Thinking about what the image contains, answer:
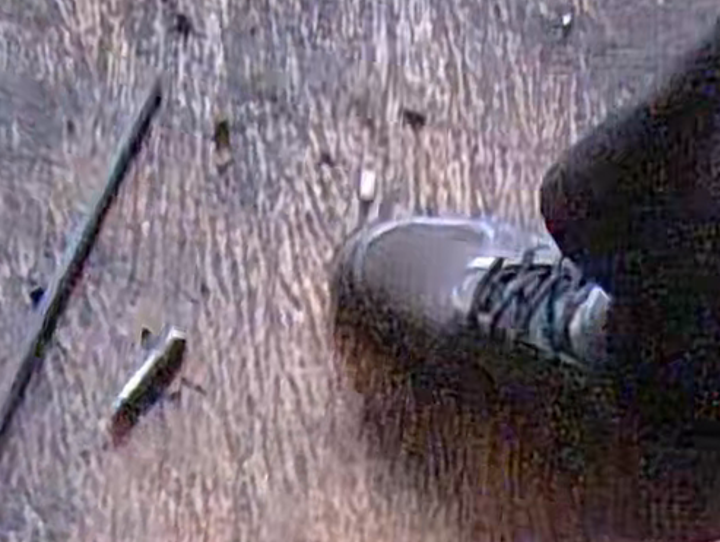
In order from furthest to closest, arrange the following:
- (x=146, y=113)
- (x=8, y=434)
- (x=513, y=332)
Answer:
(x=146, y=113) > (x=8, y=434) > (x=513, y=332)

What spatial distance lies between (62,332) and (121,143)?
0.137 metres

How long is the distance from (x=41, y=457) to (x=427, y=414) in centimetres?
24.2

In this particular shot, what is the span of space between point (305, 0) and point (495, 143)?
177mm

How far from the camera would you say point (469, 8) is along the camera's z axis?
74.7cm

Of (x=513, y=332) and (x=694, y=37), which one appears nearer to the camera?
(x=513, y=332)

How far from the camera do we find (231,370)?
65.4 centimetres

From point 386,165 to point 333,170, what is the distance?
37mm

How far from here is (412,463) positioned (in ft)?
2.074

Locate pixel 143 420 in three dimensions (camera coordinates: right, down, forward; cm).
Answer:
(-13.6, 9.4, 64.1)

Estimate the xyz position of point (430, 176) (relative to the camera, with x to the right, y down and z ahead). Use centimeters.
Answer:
(4.9, -6.6, 69.9)

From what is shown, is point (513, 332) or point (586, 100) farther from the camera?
point (586, 100)

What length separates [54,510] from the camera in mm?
623

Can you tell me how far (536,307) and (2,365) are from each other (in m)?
0.344

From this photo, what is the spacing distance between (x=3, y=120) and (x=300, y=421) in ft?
0.977

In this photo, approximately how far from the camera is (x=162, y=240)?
0.681m

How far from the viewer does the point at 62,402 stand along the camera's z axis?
25.41 inches

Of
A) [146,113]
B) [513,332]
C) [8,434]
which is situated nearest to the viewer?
[513,332]

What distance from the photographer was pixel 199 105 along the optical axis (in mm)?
711

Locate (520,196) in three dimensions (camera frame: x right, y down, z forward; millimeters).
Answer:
(109, -51, 683)

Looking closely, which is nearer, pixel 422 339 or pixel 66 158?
pixel 422 339

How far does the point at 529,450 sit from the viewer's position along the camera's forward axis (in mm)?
592

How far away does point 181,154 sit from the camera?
70.2 cm
